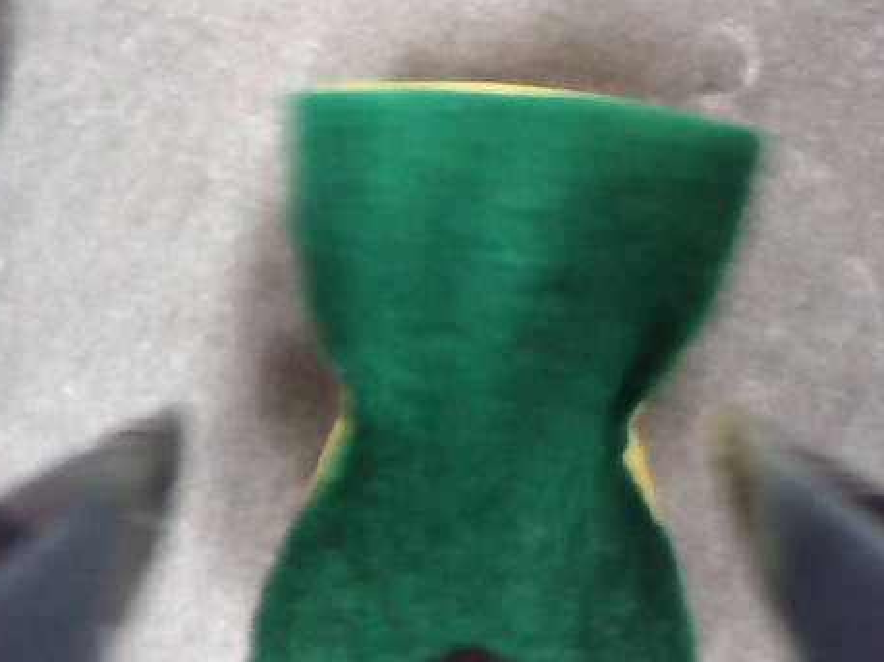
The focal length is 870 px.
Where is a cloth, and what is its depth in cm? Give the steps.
Location: (508, 300)
Edge pixels: (474, 649), (529, 90)
Size in pixels = sqrt((529 - 474)^2 + (649 - 90)^2) = 562 px
True size: about 7.6 cm
Distance = focal length * true size / size in pixels = 870 * 7.6 / 562 = 11.8 cm
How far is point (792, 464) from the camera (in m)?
0.113
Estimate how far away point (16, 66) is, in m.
0.157
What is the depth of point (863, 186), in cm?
15.1
